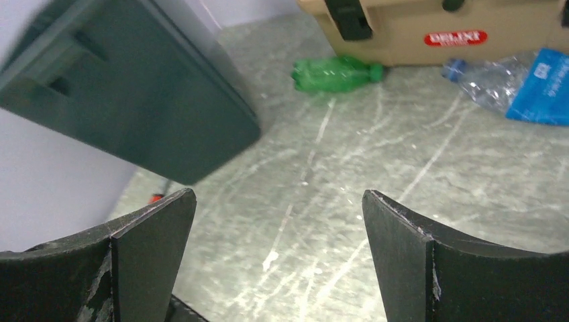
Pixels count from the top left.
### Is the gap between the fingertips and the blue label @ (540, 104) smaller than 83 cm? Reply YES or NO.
YES

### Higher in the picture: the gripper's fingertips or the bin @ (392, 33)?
the bin @ (392, 33)

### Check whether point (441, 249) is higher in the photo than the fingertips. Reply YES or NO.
NO

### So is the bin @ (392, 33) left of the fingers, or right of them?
right

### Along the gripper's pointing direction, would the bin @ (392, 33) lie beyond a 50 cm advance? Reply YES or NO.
NO

